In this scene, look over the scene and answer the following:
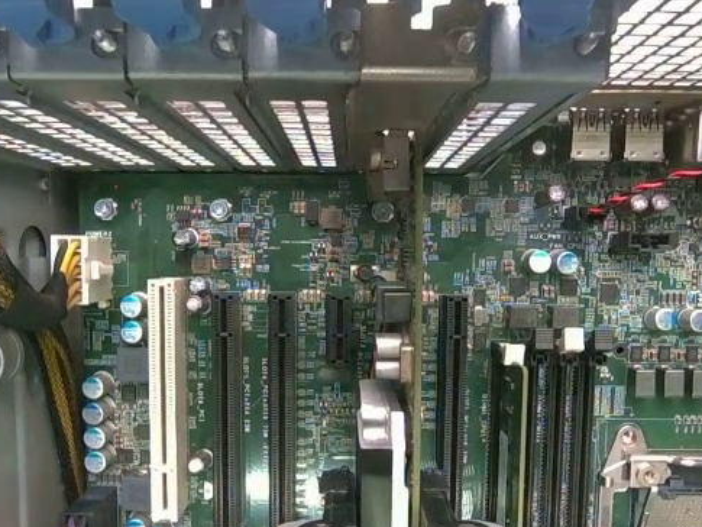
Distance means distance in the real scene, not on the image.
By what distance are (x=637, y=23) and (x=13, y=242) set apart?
0.183 meters

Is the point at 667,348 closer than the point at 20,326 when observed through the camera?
No

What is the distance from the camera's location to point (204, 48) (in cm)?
9.8

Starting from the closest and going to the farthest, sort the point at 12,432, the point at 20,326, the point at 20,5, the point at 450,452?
the point at 20,5 < the point at 20,326 < the point at 12,432 < the point at 450,452

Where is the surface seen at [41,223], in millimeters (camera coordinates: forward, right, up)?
(195, -106, 14)

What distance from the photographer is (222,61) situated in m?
0.099

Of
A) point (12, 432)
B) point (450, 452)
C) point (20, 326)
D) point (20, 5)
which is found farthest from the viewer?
point (450, 452)

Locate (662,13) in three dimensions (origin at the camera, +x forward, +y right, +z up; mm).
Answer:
(119, 64, 51)

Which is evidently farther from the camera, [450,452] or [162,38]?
[450,452]

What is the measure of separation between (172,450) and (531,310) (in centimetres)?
13.6

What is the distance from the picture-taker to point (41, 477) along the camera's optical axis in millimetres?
192

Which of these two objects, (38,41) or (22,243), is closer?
(38,41)

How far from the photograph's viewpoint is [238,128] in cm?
13.8

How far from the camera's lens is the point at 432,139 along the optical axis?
0.496ft

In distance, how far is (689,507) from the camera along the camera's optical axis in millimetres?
206

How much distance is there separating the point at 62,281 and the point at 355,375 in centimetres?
10.2

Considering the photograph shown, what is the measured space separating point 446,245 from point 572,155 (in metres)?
0.051

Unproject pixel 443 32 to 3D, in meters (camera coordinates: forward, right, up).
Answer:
(0.099, 0.016, 0.039)

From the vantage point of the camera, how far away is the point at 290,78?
0.101 metres

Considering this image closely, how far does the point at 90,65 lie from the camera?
99 millimetres

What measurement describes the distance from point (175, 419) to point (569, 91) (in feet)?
0.525

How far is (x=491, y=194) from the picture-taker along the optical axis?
8.16 inches

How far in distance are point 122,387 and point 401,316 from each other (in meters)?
0.116
